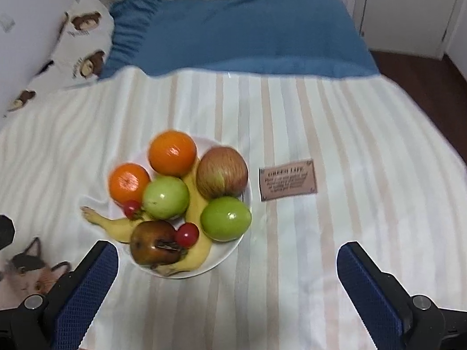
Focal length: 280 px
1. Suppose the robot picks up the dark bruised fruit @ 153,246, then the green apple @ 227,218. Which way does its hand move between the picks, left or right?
Right
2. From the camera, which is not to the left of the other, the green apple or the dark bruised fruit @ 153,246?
The green apple
